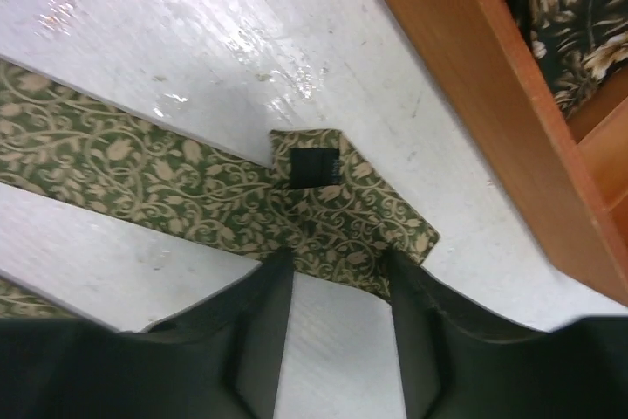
**the fabric at <69, 148> less than 5 centimetres from the end effector fingertips**
No

